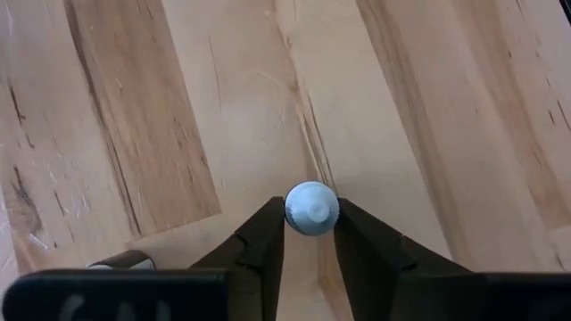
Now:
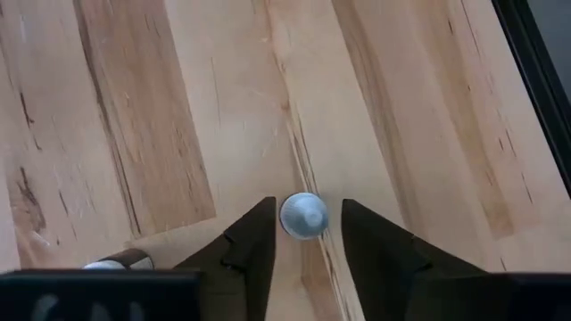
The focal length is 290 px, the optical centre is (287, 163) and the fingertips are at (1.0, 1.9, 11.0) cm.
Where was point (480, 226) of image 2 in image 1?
[528, 216]
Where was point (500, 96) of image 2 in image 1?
[548, 60]
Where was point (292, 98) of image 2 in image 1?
[300, 77]
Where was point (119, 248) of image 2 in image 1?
[119, 249]
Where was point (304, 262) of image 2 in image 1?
[321, 262]
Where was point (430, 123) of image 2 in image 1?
[463, 96]
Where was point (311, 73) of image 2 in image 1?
[321, 47]
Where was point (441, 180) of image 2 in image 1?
[478, 163]
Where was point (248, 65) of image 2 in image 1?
[250, 43]
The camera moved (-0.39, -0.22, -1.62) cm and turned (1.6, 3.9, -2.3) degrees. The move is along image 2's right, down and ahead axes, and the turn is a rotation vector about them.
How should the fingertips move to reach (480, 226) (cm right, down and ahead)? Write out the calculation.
Same point in image 1: (528, 216)
Lens distortion: small
Corrected for the turn = (528, 216) rotated by (-1.6, -3.9, 2.3) degrees = (495, 230)
Disparity in x = 495 - 480 = 15 px
Pixels from centre = 495 - 287 = 208 px
Depth = (focal length * move right - pixels from centre * move ahead) / disparity = (290 * (-0.39) - 208 * (-1.62)) / 15 = (-113.1 - (-336.96)) / 15 = 223.86 / 15 = 14.9 cm
Right of the camera = (x - centre x) * depth / focal length = (480 - 287) * 14.9 / 290 = 9.9 cm
Down from the camera = (y - centre y) * depth / focal length = (226 - 163) * 14.9 / 290 = 3.2 cm
Offset = (right, down, depth) - fingertips = (9.9, 3.2, 14.9) - (1.0, 1.9, 11.0) = (8.9, 1.3, 3.9) cm
Between the fingers? no
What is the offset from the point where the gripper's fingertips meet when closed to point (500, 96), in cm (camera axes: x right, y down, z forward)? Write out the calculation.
Same point in image 1: (548, 60)
Lens distortion: small
Corrected for the turn = (548, 60) rotated by (-1.6, -3.9, 2.3) degrees = (516, 84)
Disparity in x = 516 - 500 = 16 px
Pixels from centre = 516 - 287 = 229 px
Depth = (focal length * move right - pixels from centre * move ahead) / disparity = (290 * (-0.39) - 229 * (-1.62)) / 16 = (-113.1 - (-370.98)) / 16 = 257.88 / 16 = 16.1 cm
Right of the camera: about 12.0 cm
Down from the camera: about -3.7 cm
Offset = (right, down, depth) - fingertips = (12.0, -3.7, 16.1) - (1.0, 1.9, 11.0) = (11.0, -5.6, 5.1) cm
Between the fingers? no
